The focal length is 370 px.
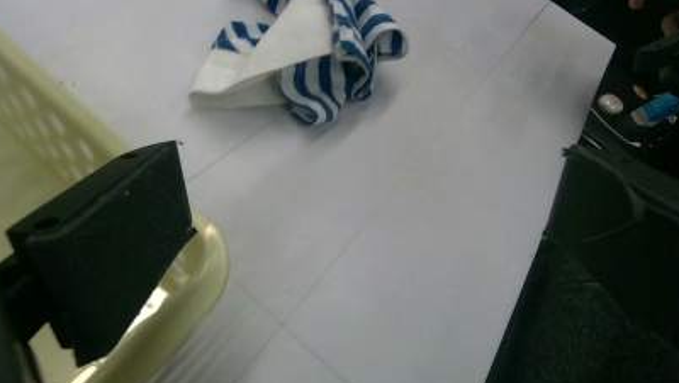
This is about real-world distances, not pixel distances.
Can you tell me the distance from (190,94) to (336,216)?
11.6 cm

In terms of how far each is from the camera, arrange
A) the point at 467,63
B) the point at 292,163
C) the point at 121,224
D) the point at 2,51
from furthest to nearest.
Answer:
the point at 467,63
the point at 292,163
the point at 2,51
the point at 121,224

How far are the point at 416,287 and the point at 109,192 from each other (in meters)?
0.187

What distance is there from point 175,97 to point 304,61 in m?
0.085

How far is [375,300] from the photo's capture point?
0.209m

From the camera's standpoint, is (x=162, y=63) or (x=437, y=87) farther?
(x=437, y=87)

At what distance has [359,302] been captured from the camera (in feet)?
0.672

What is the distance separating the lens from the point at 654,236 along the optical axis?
0.210ft

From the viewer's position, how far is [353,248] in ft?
0.723

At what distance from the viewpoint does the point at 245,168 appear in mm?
224

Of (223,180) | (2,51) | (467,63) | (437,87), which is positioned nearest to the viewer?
(2,51)

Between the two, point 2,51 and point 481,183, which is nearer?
point 2,51

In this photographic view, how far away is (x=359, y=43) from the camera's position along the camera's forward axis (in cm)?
22.6

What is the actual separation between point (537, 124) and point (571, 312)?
0.182m

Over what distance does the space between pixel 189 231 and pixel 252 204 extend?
0.400 ft

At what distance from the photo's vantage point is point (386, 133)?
27.7 cm

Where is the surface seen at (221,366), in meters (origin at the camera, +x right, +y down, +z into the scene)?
(-0.054, 0.081, 0.170)

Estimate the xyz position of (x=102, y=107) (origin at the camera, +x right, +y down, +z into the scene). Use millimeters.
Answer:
(-138, -49, 216)

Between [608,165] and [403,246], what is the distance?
16.4cm

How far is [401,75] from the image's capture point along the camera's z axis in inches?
12.49

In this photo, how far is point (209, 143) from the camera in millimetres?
225

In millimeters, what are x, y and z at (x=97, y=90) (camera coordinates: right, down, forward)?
(-144, -60, 219)

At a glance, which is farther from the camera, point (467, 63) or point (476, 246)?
point (467, 63)
